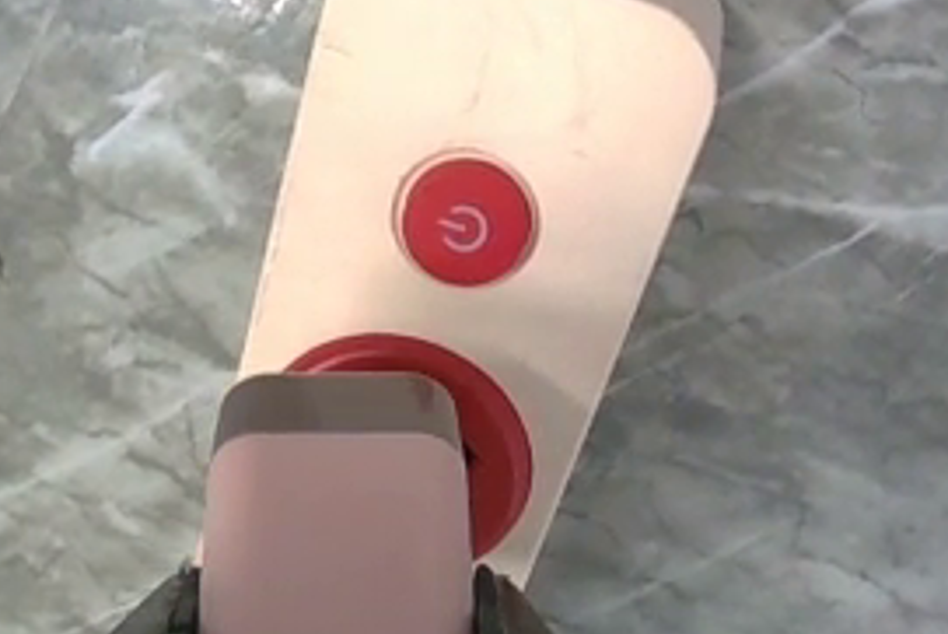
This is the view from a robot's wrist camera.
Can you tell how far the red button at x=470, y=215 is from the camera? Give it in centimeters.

It's roughly 16.1 cm from the lens.

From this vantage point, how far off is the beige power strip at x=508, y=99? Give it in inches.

The camera is 6.1 in from the beige power strip at x=508, y=99.

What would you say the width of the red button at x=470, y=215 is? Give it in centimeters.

Somewhere near 1.6 cm.

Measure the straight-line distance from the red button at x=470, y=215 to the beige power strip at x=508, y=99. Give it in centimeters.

They're about 1.4 cm apart.

